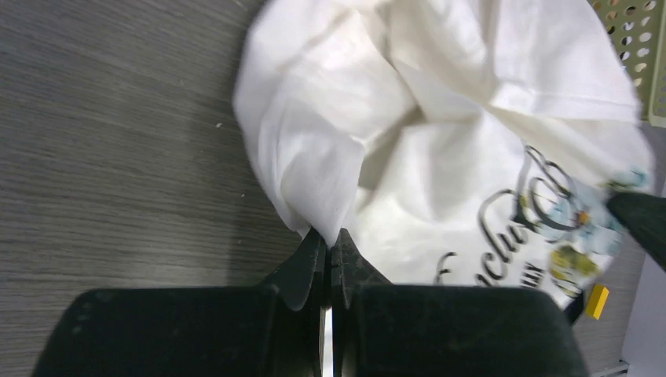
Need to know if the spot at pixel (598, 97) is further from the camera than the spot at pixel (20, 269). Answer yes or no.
yes

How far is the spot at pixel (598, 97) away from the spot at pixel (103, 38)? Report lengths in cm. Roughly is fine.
around 28 cm

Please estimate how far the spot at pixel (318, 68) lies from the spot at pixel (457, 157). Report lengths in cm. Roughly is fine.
around 10 cm

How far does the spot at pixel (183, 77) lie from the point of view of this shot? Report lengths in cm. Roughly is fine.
around 19 cm

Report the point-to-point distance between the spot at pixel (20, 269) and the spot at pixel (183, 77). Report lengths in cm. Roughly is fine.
around 12 cm

